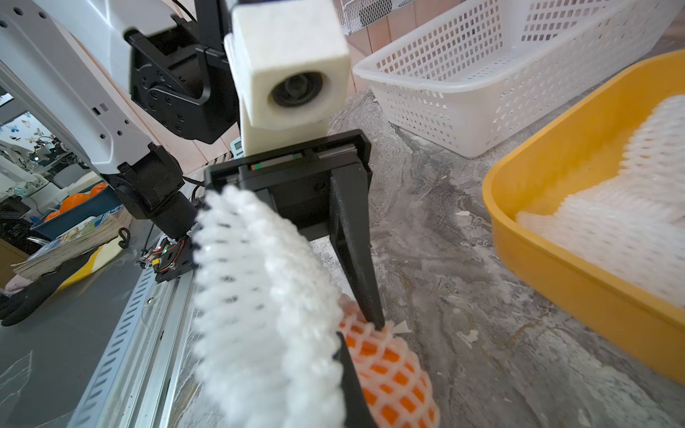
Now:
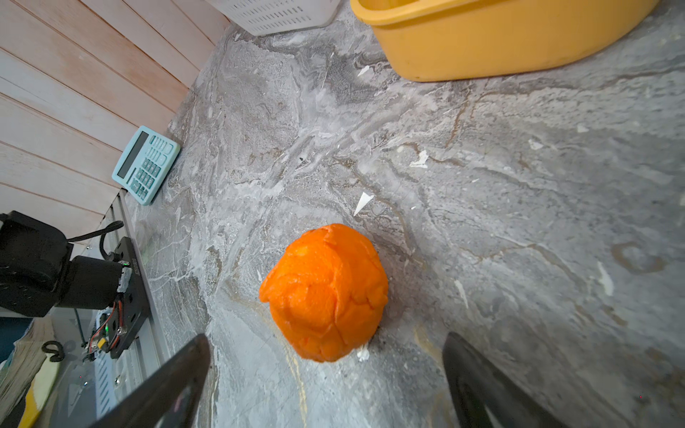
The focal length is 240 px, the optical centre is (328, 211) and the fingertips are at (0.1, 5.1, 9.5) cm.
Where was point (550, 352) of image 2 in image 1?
out of view
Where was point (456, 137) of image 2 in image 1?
[512, 345]
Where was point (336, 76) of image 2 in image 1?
[437, 199]
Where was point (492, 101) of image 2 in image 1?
[564, 341]
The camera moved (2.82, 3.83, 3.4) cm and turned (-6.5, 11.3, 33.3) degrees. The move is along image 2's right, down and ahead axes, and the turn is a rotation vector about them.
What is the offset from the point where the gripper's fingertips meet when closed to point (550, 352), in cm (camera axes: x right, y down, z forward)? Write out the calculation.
Match in image 1: out of view, so can't triangulate
Estimated depth ≈ 10.2 cm
Right of the camera ≈ 9.5 cm
Down from the camera ≈ 5.6 cm
From the fingertips = (right, down, depth) - fingertips = (9.5, 5.6, 10.2) - (0.1, 5.1, 9.5) = (9.4, 0.5, 0.7) cm
Would the fingertips close on that exact spot? no
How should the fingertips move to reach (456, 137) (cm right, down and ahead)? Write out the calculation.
Match in image 1: (512, 345)
Lens distortion: small, but non-square pixels can throw off triangulation
Estimated depth ≈ 15.8 cm
Right of the camera ≈ 8.5 cm
Down from the camera ≈ -4.5 cm
From the fingertips = (right, down, depth) - fingertips = (8.5, -4.5, 15.8) - (0.1, 5.1, 9.5) = (8.4, -9.6, 6.3) cm
Would the fingertips close on that exact spot? no
